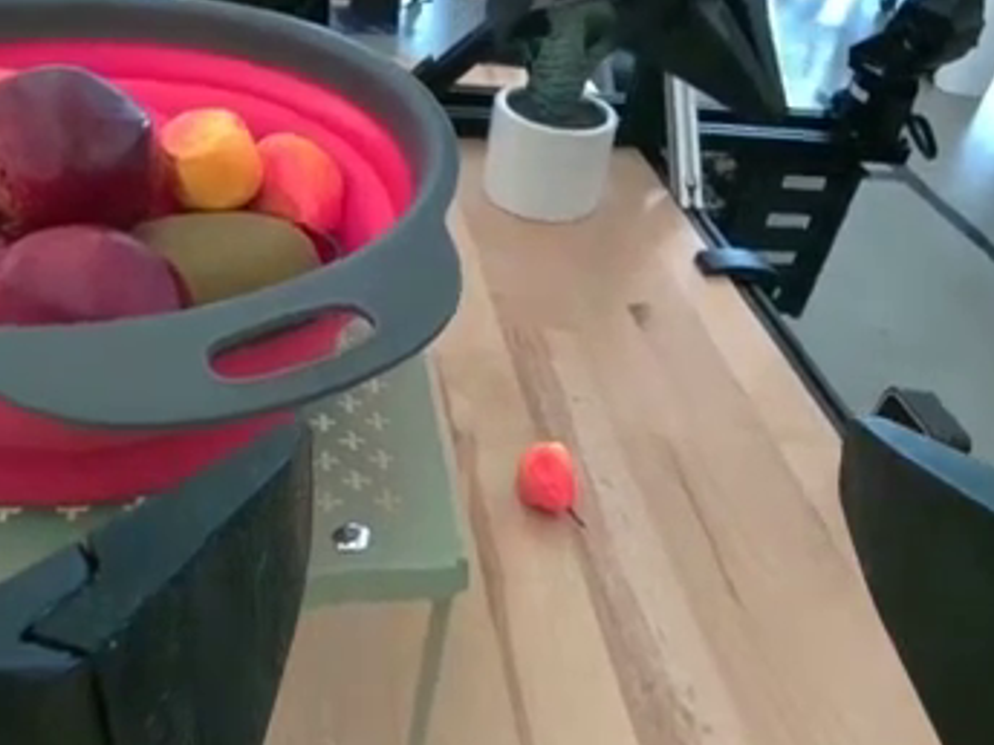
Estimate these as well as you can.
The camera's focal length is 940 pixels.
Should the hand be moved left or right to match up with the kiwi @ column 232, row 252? left
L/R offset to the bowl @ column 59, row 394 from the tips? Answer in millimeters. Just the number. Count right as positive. -81
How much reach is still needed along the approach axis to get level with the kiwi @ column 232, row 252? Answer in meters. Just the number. 0.145
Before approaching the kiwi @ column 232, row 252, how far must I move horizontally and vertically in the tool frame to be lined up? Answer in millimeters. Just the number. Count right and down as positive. -80, 22
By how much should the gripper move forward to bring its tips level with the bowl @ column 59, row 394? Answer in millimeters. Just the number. 42
